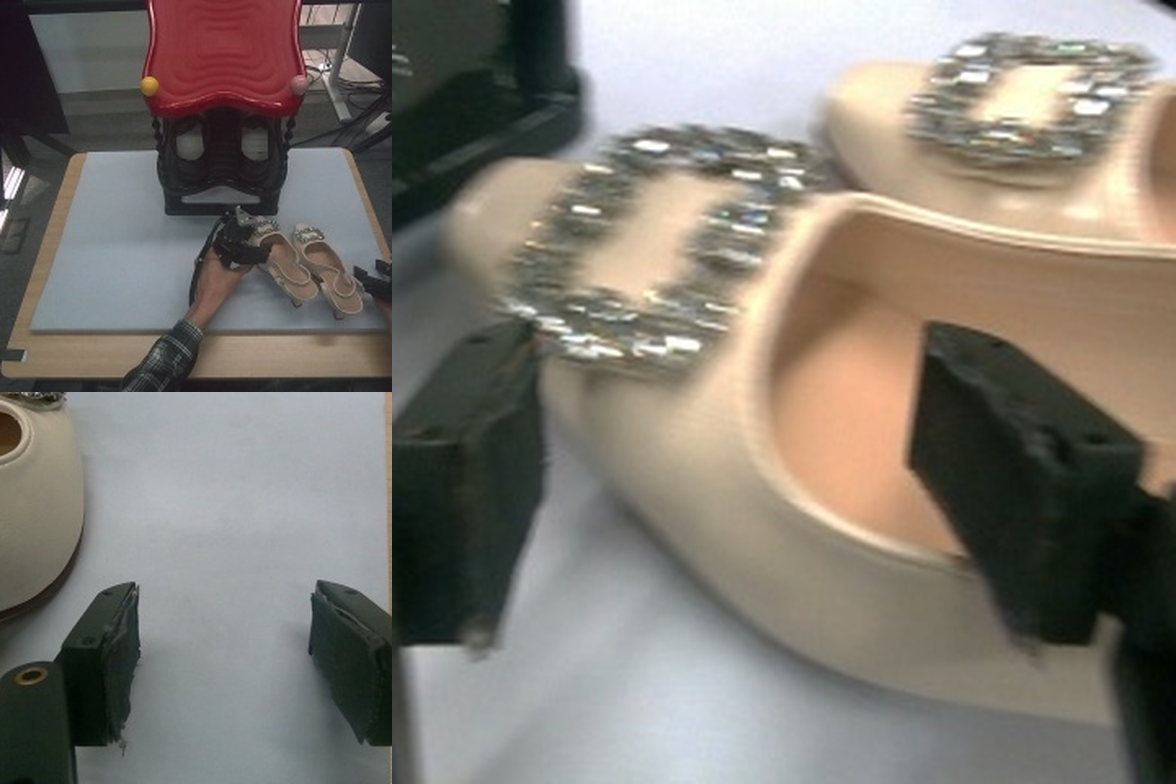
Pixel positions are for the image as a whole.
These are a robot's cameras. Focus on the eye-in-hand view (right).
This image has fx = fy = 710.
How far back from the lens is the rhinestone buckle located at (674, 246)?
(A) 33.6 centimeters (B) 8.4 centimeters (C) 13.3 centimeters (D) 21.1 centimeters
C
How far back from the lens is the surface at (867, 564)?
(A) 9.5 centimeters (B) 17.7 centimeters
A
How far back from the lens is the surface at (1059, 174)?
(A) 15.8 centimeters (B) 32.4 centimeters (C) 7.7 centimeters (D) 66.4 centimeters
A
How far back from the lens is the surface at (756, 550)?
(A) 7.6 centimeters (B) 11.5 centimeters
B
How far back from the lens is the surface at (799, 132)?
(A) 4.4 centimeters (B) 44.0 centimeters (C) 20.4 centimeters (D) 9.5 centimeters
C
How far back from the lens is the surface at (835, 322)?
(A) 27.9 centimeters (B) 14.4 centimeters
B
